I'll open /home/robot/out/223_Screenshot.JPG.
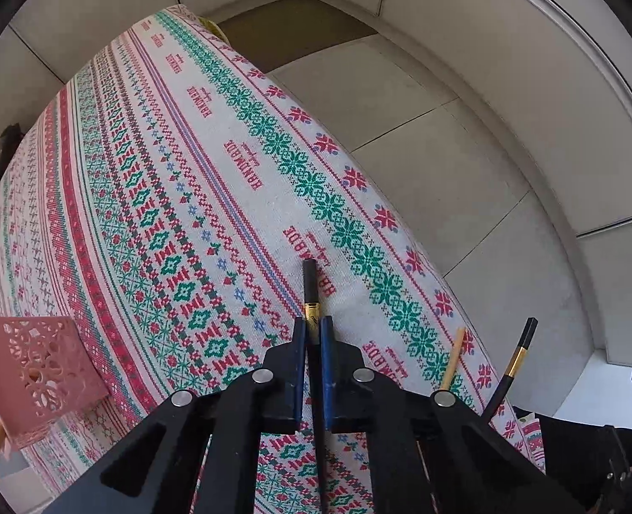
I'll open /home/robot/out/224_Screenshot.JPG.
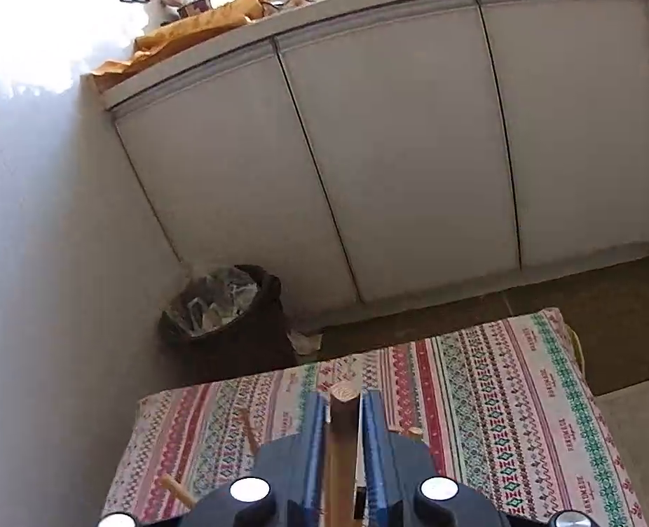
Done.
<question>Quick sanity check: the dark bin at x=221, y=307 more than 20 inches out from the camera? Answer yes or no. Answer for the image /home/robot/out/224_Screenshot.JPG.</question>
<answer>Yes.</answer>
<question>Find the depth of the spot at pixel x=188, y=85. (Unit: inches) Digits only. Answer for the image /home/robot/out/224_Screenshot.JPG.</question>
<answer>31.8</answer>
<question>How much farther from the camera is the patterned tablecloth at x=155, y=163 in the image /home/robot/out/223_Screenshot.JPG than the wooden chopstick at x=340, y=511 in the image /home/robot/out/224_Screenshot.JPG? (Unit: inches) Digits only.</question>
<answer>0.8</answer>
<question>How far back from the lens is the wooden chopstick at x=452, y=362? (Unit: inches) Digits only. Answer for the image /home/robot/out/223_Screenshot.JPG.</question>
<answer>4.8</answer>
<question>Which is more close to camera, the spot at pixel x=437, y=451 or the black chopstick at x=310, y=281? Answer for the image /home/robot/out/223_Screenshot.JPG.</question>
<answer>spot at pixel x=437, y=451</answer>
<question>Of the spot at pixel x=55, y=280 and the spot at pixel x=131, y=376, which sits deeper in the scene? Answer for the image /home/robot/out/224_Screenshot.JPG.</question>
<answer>spot at pixel x=131, y=376</answer>
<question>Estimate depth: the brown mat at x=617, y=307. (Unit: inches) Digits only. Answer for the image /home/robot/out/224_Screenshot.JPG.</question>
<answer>33.5</answer>
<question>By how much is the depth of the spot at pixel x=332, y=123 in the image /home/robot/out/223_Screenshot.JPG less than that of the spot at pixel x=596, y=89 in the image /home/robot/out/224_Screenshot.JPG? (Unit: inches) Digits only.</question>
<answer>9.4</answer>
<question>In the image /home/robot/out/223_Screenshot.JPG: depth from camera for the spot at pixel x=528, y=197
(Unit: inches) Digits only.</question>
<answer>18.7</answer>
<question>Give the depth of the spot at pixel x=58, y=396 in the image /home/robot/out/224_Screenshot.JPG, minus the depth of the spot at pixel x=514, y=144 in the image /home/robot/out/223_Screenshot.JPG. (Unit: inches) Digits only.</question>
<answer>5.2</answer>
